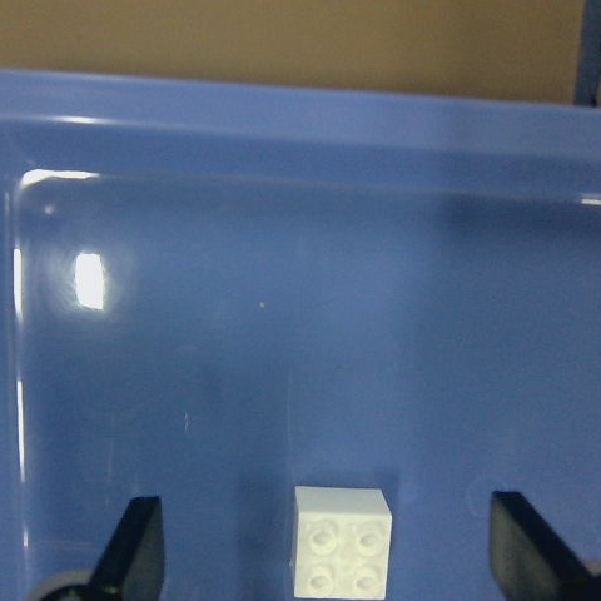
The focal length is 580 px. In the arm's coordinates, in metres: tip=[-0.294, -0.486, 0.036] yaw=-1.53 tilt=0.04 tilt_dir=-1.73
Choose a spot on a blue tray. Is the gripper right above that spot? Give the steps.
Blue tray: pixel (212, 297)
Spot straight below the gripper: (306, 443)
Error right in the picture ≈ -0.033 m
Error up in the picture ≈ 0.054 m
Picture right, in the arm's axes = (cos(yaw), sin(yaw)) = (cos(-1.53), sin(-1.53)) = (0.041, -0.999)
Picture up, in the arm's axes = (-sin(yaw), cos(yaw)) = (0.999, 0.041)
Move = error right × picture right + error up × picture up = -0.033 × (0.041, -0.999) + 0.054 × (0.999, 0.041) = (0.053, 0.035) m
Goal = tip + move = (-0.294, -0.486) + (0.053, 0.035) = (-0.241, -0.451) m
Distance to move = √(0.053² + 0.035²) = 0.064 m
Lined up (within 0.02 m)? 0.064 ≥ 0.02, so no
